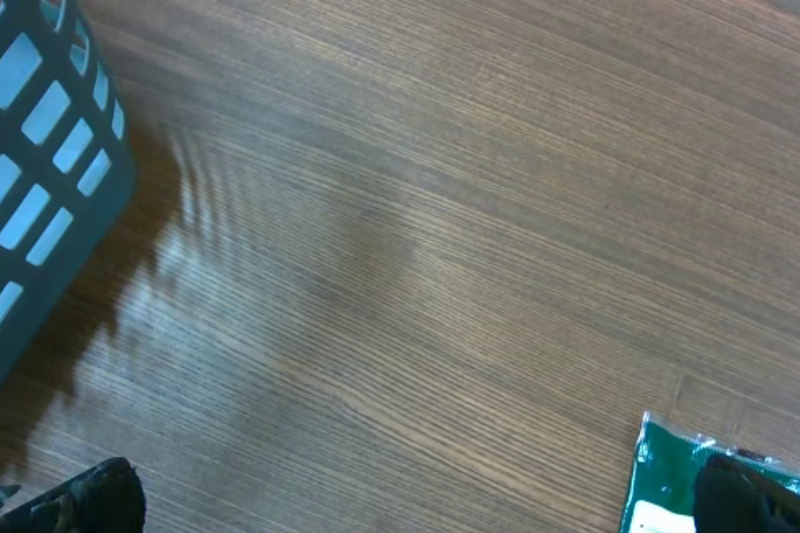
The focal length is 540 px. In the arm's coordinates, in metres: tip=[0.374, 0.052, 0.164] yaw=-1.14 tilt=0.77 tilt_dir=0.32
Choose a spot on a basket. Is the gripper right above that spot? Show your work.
Basket: at (12, 157)
Going straight down, the gripper lands at: (382, 474)
Gap right in the picture ≈ -0.135 m
Gap up in the picture ≈ 0.105 m
Picture right, in the arm's axes = (cos(yaw), sin(yaw)) = (cos(-1.14), sin(-1.14)) = (0.418, -0.909)
Picture up, in the arm's axes = (-sin(yaw), cos(yaw)) = (0.909, 0.418)
Move = gap right · picture right + gap up · picture up = -0.135 · (0.418, -0.909) + 0.105 · (0.909, 0.418) = (0.039, 0.167) m
Target = tip + move = (0.374, 0.052) + (0.039, 0.167) = (0.413, 0.219) m
Length of the move = √(0.039² + 0.167²) = 0.171 m
Lined up (within 0.02 m)? 0.171 ≥ 0.02, so no
